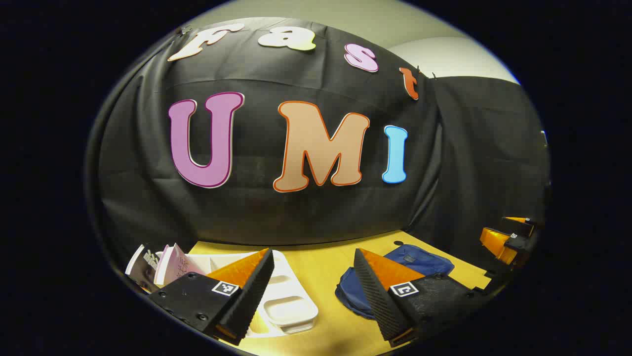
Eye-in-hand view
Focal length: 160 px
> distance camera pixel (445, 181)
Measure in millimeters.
Roughly 707 millimeters.
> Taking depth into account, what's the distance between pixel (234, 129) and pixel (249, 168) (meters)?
Roughly 0.14 meters.
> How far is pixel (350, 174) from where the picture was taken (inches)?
Roughly 22 inches.
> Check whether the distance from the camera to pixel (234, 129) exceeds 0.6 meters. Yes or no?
No.
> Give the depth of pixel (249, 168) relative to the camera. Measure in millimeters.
Roughly 438 millimeters.
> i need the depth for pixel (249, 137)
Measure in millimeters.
Roughly 408 millimeters.
